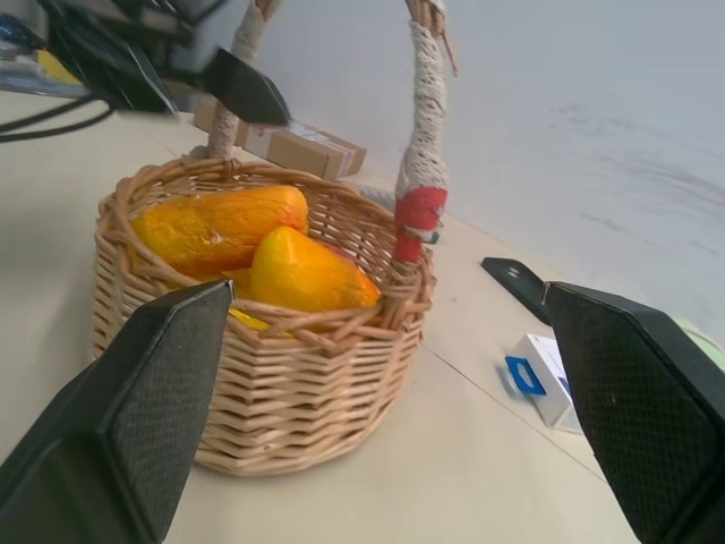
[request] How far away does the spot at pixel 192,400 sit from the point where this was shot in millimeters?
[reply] 76 mm
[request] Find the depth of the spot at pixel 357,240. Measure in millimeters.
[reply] 371 mm
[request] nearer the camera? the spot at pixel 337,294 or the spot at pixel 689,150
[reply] the spot at pixel 337,294
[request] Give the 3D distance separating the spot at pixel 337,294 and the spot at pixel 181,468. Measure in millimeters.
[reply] 166 mm
